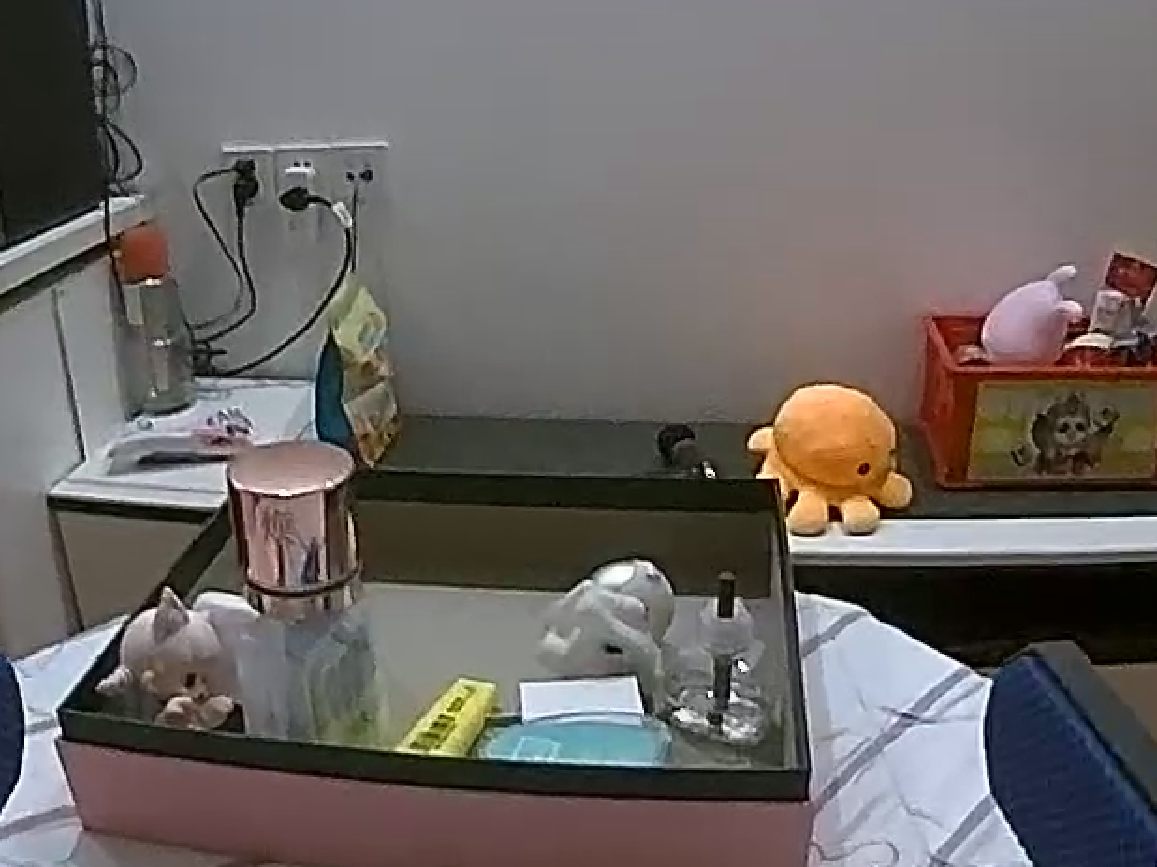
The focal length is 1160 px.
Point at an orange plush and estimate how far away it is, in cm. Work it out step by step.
Location: (824, 448)
Edge pixels: (794, 394), (872, 528)
Apparent size = √((872 − 794)² + (528 − 394)²) = 155 px
Real size ≈ 17.6 cm
Depth = focal length × real size ÷ apparent size = 1160 × 17.6 ÷ 155 = 131.7 cm
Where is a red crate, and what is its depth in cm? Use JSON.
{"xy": [991, 431], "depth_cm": 128.4}
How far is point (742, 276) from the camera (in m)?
1.500
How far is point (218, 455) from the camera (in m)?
1.391
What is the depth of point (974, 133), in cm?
138.9
